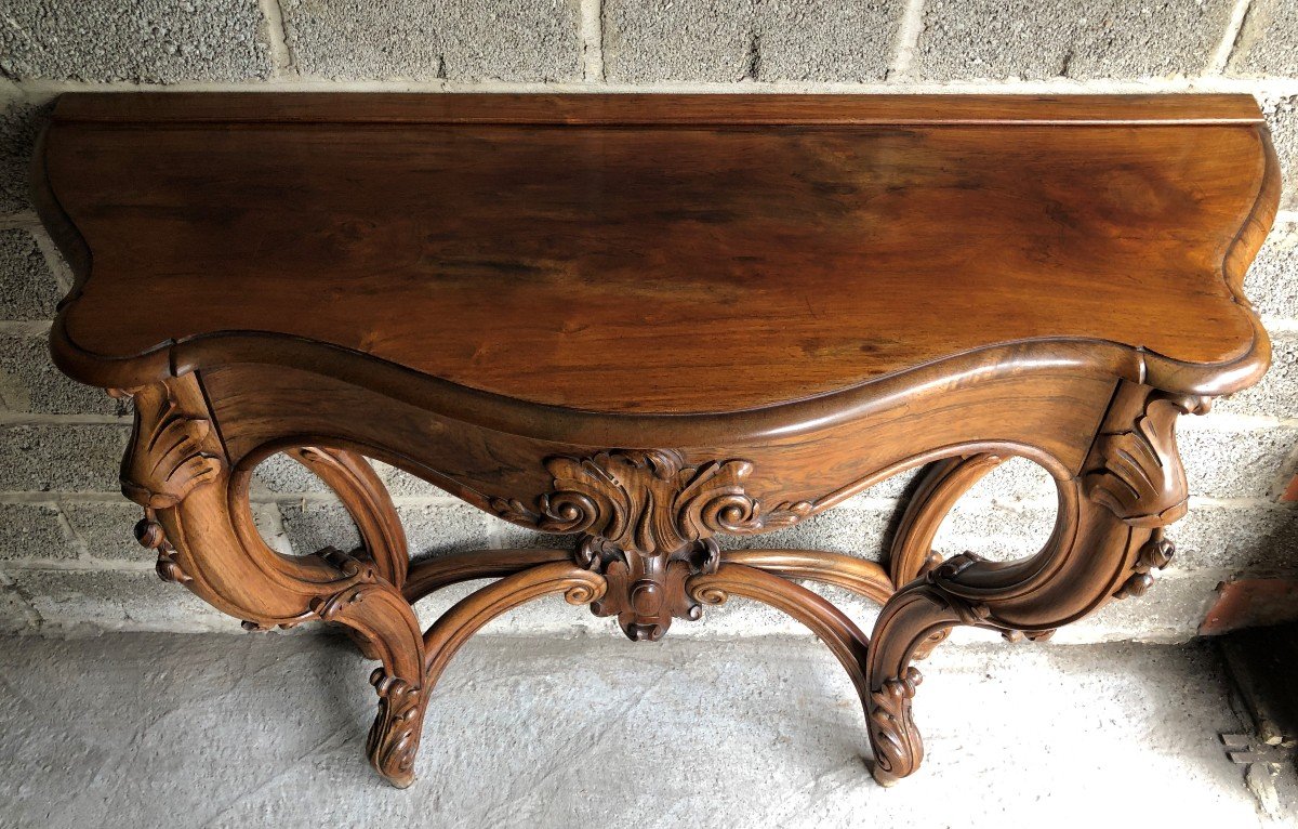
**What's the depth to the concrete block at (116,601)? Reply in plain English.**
Roughly 2.47 m.

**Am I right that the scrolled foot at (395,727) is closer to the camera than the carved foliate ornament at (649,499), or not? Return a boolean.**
False

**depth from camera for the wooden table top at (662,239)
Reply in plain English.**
The wooden table top at (662,239) sits about 1.55 m away.

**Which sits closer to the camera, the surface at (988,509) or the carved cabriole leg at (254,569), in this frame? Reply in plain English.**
The carved cabriole leg at (254,569), it seems.

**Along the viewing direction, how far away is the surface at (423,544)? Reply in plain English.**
I'd say 2.33 m.

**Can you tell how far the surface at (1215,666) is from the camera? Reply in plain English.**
Somewhere near 2.45 m.

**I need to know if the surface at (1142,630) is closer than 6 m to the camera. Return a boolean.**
True

